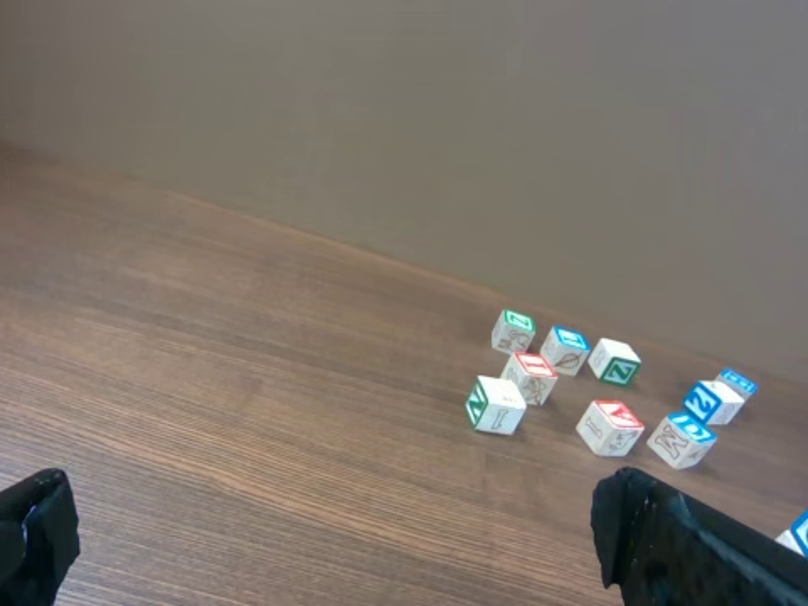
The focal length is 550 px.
(1) Tell me how much farther the gripper must advance to line up with the white cube at (610,428).
Solution: ~254 mm
(2) How far is the white cube at (610,428) displaced sideways from the gripper fingers?
Solution: right: 197 mm
